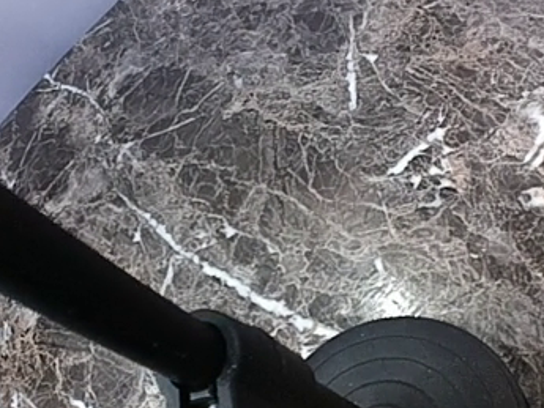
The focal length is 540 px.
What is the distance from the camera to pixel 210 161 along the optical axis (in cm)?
34.7

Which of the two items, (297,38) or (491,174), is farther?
(297,38)

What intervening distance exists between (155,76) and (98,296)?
38.7 centimetres

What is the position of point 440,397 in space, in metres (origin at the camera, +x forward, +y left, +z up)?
(0.193, -0.066, -0.074)

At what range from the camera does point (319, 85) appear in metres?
0.336

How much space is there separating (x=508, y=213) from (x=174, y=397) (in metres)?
0.195

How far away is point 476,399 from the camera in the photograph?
187 mm

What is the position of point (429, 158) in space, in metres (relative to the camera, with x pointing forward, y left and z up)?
(0.271, -0.082, 0.023)

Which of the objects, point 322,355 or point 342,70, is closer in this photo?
point 322,355

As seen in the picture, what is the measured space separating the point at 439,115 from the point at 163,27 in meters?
0.291

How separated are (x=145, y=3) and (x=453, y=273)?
0.423 m

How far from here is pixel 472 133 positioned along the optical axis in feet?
0.874

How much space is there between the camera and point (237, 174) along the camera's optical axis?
330 mm

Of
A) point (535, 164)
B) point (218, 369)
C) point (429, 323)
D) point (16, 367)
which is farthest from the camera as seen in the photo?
point (16, 367)

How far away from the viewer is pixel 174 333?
0.083 metres

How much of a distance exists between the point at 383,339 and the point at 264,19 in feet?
0.903

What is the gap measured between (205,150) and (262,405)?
10.72 inches

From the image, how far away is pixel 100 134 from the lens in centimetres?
42.6

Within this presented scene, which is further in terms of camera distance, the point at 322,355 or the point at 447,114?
the point at 447,114

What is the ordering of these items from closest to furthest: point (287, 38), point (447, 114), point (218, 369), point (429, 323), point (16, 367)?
1. point (218, 369)
2. point (429, 323)
3. point (447, 114)
4. point (16, 367)
5. point (287, 38)

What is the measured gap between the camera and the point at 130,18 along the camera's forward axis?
0.518 metres

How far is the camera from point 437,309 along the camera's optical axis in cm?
23.0

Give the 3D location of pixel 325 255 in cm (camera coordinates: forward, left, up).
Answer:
(27.2, -2.7, -2.6)
